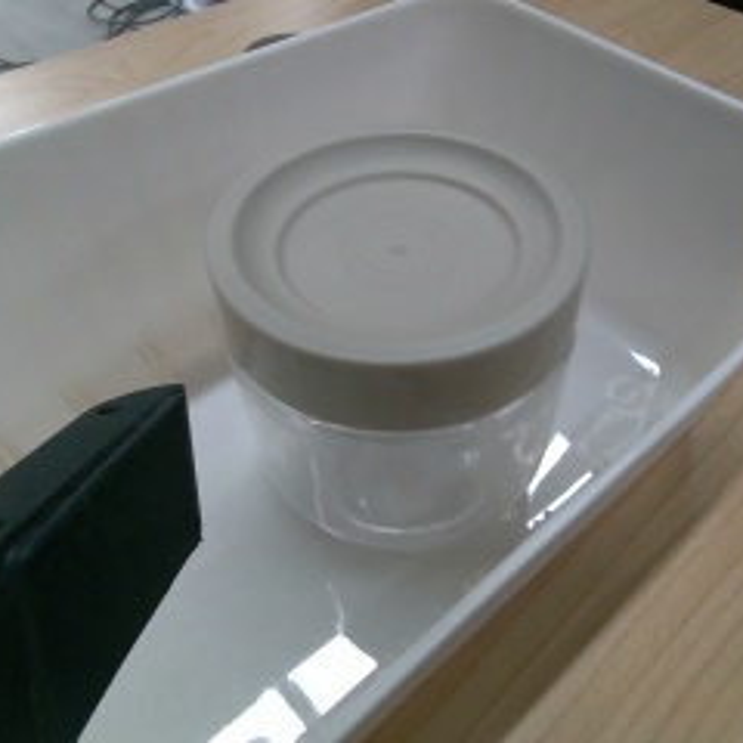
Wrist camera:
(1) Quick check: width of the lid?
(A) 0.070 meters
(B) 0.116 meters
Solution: (A) 0.070 meters
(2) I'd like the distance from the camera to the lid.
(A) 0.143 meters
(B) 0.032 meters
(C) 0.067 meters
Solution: (A) 0.143 meters
